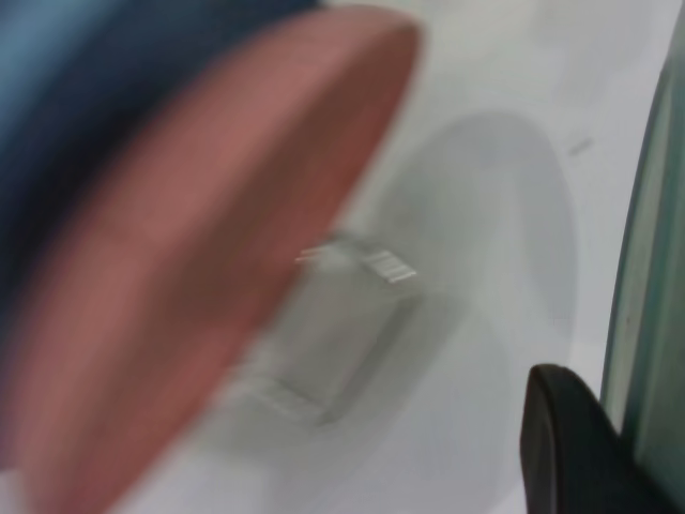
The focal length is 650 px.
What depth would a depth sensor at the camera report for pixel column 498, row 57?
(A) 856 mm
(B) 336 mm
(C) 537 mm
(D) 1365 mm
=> (B)
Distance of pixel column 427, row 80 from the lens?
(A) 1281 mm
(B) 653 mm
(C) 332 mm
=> (C)
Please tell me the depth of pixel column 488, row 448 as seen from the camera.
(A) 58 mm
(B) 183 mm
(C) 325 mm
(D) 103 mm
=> (C)
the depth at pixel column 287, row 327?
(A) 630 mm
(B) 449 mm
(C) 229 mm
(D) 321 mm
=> (D)
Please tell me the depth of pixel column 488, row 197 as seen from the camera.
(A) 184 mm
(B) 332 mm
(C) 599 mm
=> (B)
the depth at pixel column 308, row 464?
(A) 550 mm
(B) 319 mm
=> (B)
